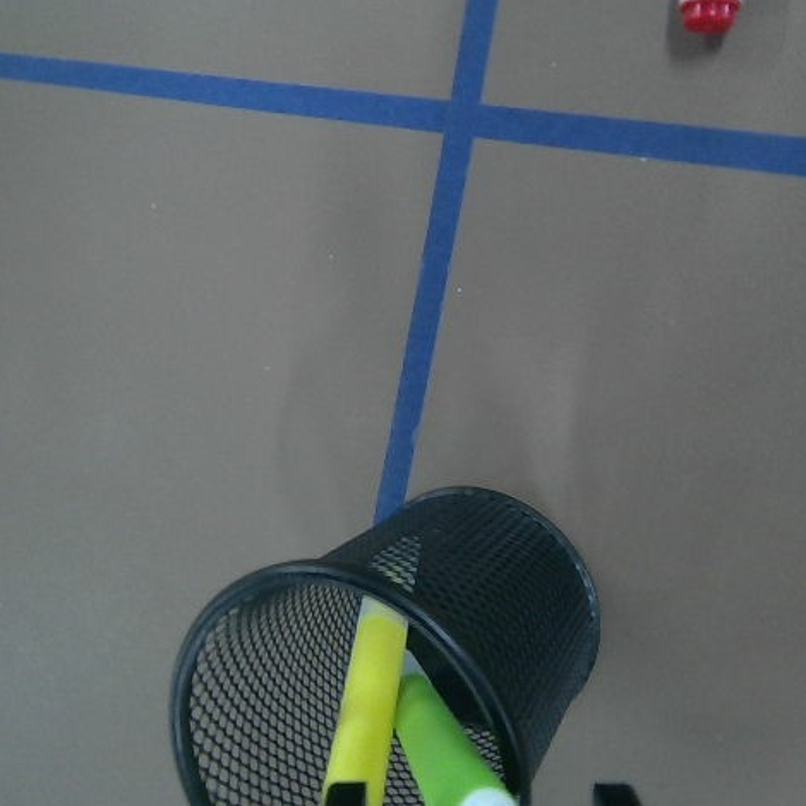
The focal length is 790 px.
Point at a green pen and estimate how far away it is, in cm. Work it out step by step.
Position in the image: (436, 745)
Edge pixels: (412, 773), (467, 735)
Span in pixels = √((467 - 412)² + (773 - 735)²) = 67 px
Physical span ≈ 1.5 cm
Depth = focal length · physical span / span in pixels = 790 · 1.5 / 67 = 17.7 cm
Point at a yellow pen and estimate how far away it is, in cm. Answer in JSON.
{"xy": [362, 705], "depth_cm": 19.2}
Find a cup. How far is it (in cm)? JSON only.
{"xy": [530, 583], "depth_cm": 21.3}
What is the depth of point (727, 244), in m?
0.22
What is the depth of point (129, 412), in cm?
31.5
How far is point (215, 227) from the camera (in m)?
0.29
